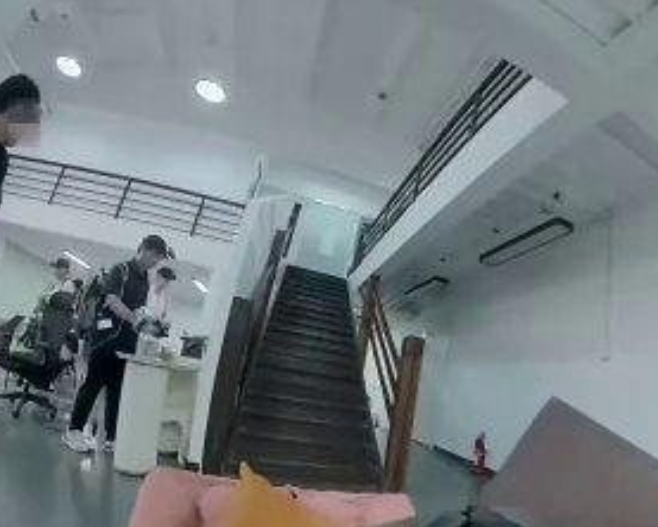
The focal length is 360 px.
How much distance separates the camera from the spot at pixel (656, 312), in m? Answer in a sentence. The distance between the camera and the spot at pixel (656, 312) comes out to 1.73 m.
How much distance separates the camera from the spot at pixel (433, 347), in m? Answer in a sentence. The distance between the camera and the spot at pixel (433, 347) comes out to 5.03 m.
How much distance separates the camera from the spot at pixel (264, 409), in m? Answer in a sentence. The distance between the camera and the spot at pixel (264, 409) comes out to 3.10 m.
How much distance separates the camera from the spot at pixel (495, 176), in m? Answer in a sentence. The distance between the camera and the spot at pixel (495, 176) comes out to 2.28 m.
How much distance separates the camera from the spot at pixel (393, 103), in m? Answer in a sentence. The distance between the camera and the spot at pixel (393, 103) comes out to 4.88 m.
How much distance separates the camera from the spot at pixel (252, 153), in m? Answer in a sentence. The distance between the camera and the spot at pixel (252, 153) comes out to 6.78 m.
